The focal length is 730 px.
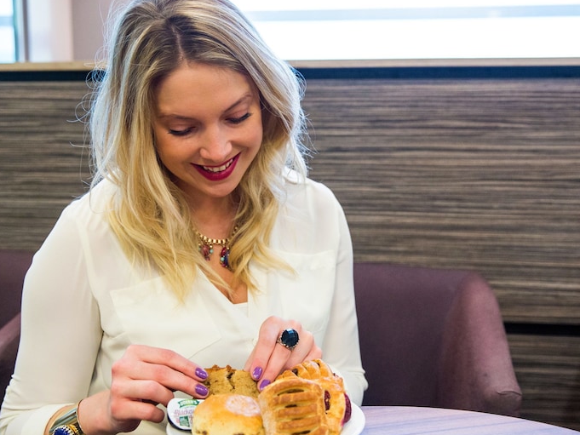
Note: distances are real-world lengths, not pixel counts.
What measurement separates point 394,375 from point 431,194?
0.45 meters

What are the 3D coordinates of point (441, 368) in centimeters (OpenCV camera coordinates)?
(34, 33, 161)

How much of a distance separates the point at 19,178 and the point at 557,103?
138cm

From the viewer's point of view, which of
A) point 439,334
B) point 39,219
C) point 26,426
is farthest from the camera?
point 39,219

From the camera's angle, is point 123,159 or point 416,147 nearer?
point 123,159

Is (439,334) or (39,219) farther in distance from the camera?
(39,219)

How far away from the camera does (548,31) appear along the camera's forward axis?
2332mm

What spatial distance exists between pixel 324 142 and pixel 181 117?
0.74m

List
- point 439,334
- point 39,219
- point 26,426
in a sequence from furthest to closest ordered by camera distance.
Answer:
point 39,219, point 439,334, point 26,426

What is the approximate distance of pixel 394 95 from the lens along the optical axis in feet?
5.81

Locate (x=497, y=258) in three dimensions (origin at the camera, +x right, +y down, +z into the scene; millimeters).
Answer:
(512, 101, 1777)

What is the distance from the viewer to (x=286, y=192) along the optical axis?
1391 mm

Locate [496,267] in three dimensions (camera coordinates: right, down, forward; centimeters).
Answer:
(51, 12, 178)

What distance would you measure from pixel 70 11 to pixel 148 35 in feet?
4.66

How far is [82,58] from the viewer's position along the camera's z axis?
8.00 feet

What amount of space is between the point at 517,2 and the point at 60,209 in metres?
1.55

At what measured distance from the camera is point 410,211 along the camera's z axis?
1.80m

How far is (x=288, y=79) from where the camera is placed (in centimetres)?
125

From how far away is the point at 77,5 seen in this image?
2.42 meters

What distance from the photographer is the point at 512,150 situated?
173cm

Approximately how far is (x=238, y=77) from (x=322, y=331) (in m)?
0.47

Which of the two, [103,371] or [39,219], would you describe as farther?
[39,219]

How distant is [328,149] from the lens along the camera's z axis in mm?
1824
